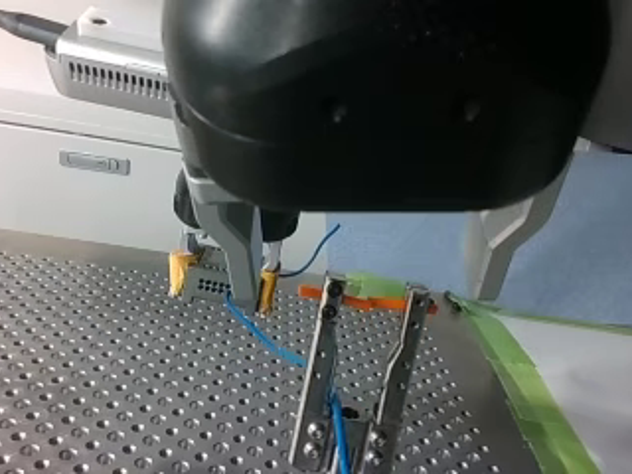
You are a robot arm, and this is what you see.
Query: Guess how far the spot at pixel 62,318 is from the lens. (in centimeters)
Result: 47 cm
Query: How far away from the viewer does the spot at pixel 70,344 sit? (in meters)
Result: 0.43 m
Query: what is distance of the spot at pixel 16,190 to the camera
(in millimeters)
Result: 1047 mm
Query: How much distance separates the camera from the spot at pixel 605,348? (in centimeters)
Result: 60 cm
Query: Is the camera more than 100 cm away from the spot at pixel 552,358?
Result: no
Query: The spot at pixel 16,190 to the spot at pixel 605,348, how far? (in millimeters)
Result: 942 mm
